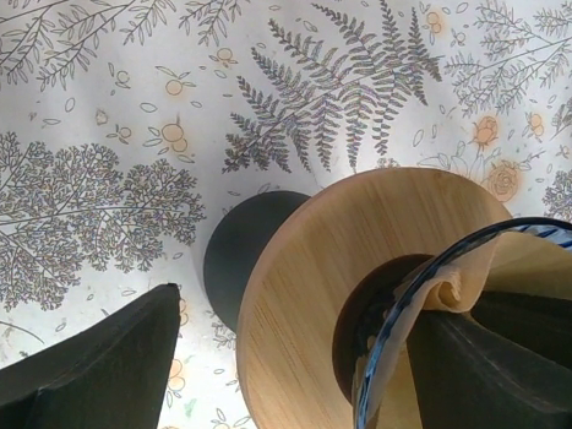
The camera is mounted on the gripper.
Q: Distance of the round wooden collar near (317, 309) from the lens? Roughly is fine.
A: 17 cm
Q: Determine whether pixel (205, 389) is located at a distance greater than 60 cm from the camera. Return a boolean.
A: false
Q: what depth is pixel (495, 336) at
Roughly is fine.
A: 10 cm
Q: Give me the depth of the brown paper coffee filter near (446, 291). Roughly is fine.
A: 12 cm
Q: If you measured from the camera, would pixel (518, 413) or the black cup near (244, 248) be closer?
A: pixel (518, 413)
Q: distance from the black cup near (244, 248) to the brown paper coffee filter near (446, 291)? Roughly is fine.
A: 17 cm
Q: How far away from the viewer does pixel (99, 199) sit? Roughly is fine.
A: 28 cm
